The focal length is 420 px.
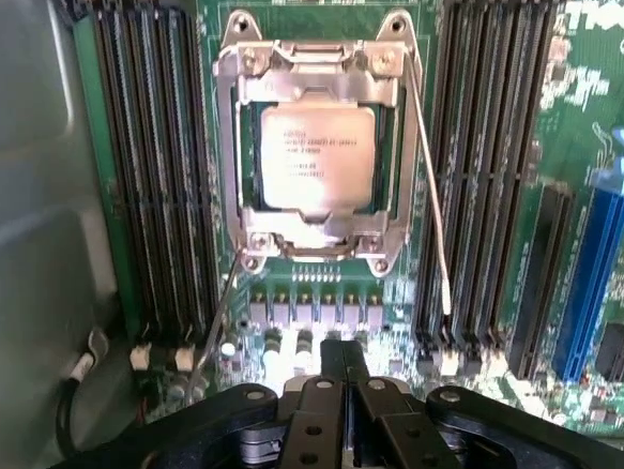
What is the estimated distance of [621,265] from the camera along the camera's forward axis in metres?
0.181

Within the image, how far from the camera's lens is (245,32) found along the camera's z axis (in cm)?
15.1

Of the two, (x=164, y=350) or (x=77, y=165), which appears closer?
(x=77, y=165)

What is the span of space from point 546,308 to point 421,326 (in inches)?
2.06

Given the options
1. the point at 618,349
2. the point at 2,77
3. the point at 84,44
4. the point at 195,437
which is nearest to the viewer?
the point at 195,437

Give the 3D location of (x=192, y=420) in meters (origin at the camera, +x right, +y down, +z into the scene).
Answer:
(-0.026, 0.040, 0.090)

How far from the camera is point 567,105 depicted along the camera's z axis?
0.158m

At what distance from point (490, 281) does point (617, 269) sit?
56mm

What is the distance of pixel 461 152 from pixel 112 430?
0.196 meters

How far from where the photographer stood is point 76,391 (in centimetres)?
16.8

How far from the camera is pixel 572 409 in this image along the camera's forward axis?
209 millimetres

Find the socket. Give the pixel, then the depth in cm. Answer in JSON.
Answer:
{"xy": [233, 185], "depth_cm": 17.2}

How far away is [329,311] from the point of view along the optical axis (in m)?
0.187

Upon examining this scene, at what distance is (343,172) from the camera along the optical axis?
16.2 centimetres

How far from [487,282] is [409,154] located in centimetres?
6.5

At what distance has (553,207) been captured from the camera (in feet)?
0.542

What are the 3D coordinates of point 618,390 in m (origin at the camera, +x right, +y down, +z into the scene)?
(0.148, 0.075, 0.204)

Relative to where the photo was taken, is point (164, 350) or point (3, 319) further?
point (164, 350)
